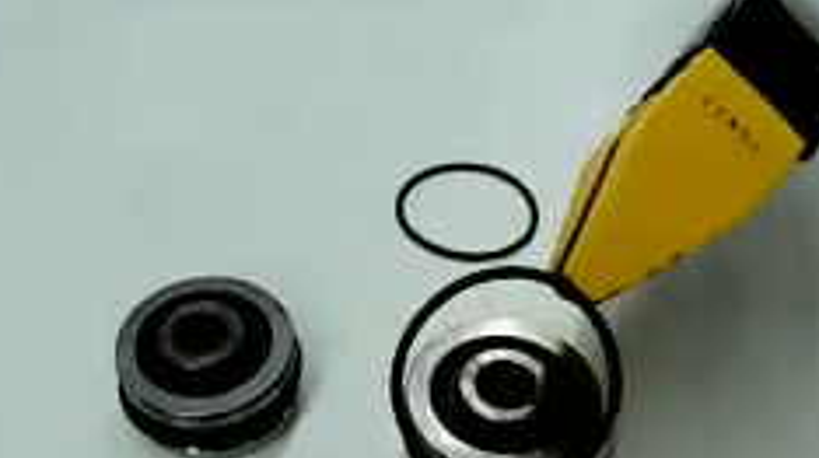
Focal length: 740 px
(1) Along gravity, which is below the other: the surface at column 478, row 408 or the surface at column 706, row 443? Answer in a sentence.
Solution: The one that's lower is the surface at column 706, row 443.
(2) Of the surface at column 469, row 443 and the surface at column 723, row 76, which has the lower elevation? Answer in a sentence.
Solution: Of the surface at column 469, row 443 and the surface at column 723, row 76, the surface at column 469, row 443 is lower.
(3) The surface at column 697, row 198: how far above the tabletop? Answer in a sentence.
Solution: Measured up from the tabletop, the surface at column 697, row 198 is at 7.0 cm.
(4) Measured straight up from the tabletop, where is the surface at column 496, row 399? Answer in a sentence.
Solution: The surface at column 496, row 399 is 2.0 cm above the tabletop.
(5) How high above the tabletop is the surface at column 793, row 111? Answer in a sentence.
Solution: Relative to the tabletop, the height of the surface at column 793, row 111 is 8.2 cm.
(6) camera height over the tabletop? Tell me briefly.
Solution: The lens's height over the tabletop is 14.7 cm.
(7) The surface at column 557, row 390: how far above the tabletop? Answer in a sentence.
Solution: The surface at column 557, row 390 is 2.0 cm above the tabletop.
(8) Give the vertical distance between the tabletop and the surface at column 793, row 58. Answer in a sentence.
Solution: The surface at column 793, row 58 is 8.9 cm above the tabletop.
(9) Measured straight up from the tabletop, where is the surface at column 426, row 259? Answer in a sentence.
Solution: Measured up from the tabletop, the surface at column 426, row 259 is at 0.0 cm.
